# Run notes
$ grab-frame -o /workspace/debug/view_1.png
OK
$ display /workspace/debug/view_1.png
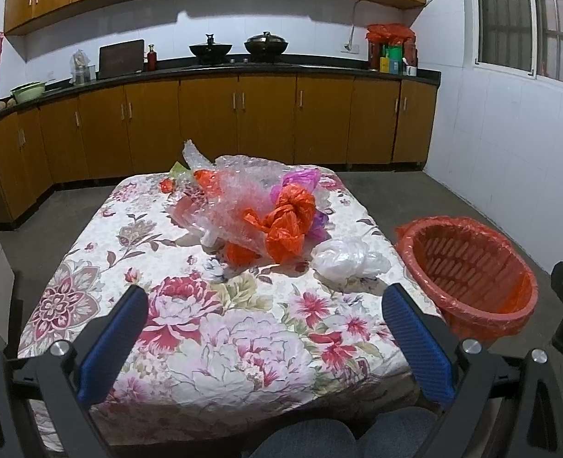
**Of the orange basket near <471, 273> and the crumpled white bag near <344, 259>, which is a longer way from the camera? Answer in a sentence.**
It would be the orange basket.

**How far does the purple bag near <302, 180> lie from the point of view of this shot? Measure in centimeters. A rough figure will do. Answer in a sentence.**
That's 42 cm.

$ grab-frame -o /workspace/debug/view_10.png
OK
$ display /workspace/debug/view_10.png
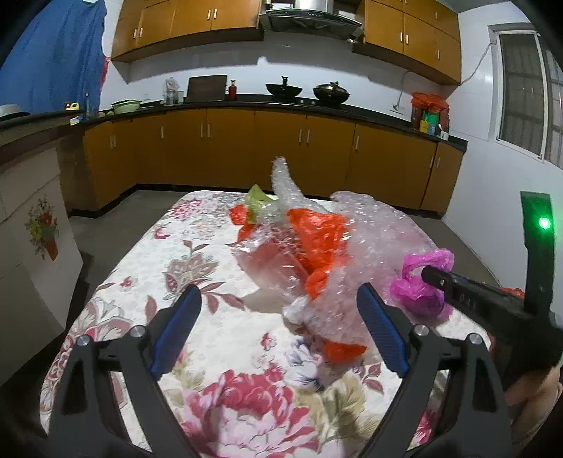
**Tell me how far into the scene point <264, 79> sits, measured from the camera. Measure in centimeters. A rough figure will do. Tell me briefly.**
169 cm or so.

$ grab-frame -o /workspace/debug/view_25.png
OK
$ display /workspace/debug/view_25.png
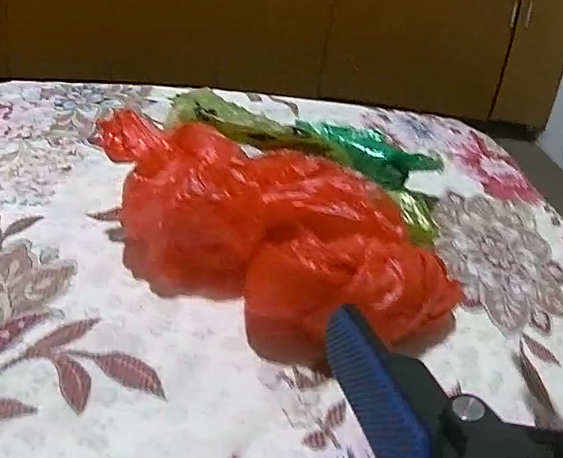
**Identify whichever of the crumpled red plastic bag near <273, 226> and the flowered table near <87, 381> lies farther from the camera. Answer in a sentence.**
The crumpled red plastic bag is further away.

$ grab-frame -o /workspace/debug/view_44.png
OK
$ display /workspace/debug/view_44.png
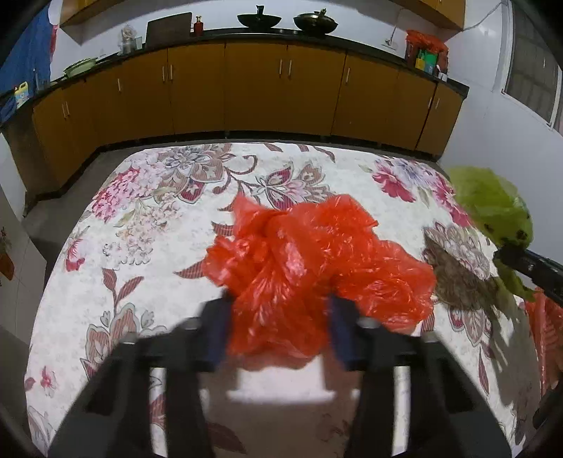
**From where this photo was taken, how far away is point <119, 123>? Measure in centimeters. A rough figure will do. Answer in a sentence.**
It's about 113 cm away.

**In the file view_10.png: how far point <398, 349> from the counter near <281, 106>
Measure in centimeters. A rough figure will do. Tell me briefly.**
Somewhere around 161 cm.

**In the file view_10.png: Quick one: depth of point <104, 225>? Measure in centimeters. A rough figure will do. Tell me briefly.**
Somewhere near 118 cm.

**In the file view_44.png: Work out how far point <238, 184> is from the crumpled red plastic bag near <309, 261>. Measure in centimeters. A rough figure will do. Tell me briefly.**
Best guess: 15 cm.

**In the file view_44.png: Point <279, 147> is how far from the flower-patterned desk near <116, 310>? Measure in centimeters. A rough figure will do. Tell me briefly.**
Roughly 26 cm in a straight line.

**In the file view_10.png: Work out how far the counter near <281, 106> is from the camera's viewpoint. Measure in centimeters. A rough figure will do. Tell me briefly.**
138 cm.

